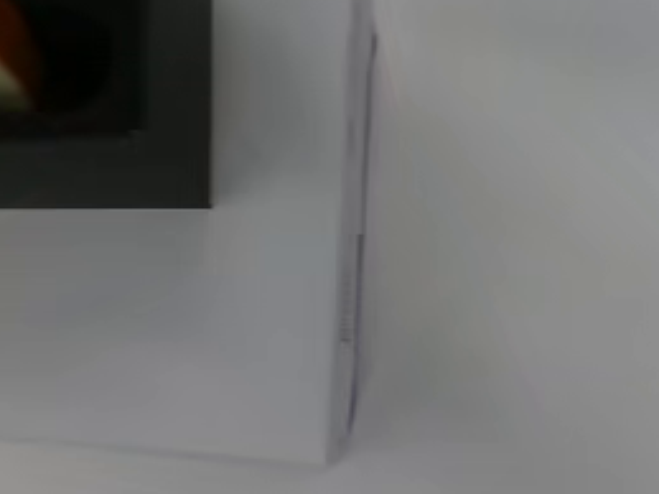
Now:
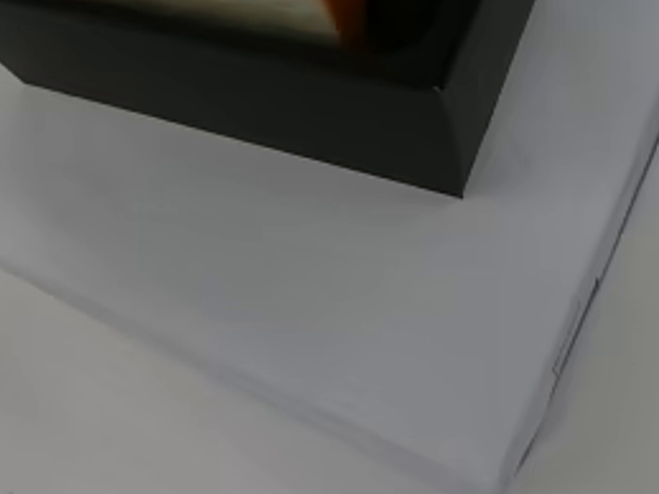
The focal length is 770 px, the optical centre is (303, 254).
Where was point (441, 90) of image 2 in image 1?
[141, 131]
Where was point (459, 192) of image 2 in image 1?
[207, 203]
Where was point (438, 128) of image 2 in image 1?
[159, 160]
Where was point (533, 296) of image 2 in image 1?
[302, 277]
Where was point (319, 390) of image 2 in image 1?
[139, 432]
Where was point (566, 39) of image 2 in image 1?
[257, 29]
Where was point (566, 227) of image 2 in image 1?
[311, 205]
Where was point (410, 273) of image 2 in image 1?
[189, 292]
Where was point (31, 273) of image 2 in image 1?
out of view
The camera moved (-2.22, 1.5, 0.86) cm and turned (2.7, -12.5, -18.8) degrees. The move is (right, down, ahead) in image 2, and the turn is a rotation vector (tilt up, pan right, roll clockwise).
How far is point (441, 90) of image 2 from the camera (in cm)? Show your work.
Same point in image 1: (141, 131)
Lens distortion: small
Corrected for the turn = (141, 131) rotated by (-2.7, 12.5, 18.8) degrees = (350, 152)
Parallax in x = 350 - 441 = -91 px
Pixels from centre = 350 - 303 = 47 px
Depth = (focal length × move right - pixels from centre × move ahead) / parallax = (770 × (-2.22) - 47 × 0.86) / (-91) = (-1709.4 - 40.42) / (-91) = -1749.82 / (-91) = 19.2 cm
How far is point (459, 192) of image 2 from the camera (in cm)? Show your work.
Same point in image 1: (207, 203)
Lens distortion: small
Corrected for the turn = (207, 203) rotated by (-2.7, 12.5, 18.8) degrees = (388, 238)
Parallax in x = 388 - 459 = -71 px
Pixels from centre = 388 - 303 = 85 px
Depth = (focal length × move right - pixels from centre × move ahead) / parallax = (770 × (-2.22) - 85 × 0.86) / (-71) = (-1709.4 - 73.1) / (-71) = -1782.5 / (-71) = 25.1 cm
